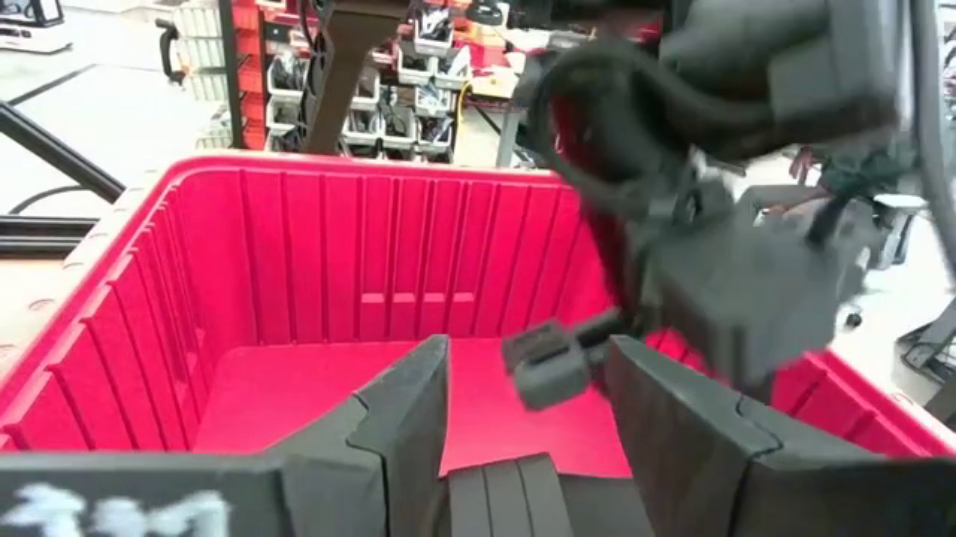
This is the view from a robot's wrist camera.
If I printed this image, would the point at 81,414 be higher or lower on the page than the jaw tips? The point at 81,414 is lower in the image.
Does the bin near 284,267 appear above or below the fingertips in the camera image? The bin near 284,267 appears above the fingertips in the camera image.
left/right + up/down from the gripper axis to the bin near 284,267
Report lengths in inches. The gripper should go 7.6 in left and 3.9 in down.
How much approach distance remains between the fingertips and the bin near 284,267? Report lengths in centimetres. That'd be 32.4 cm.
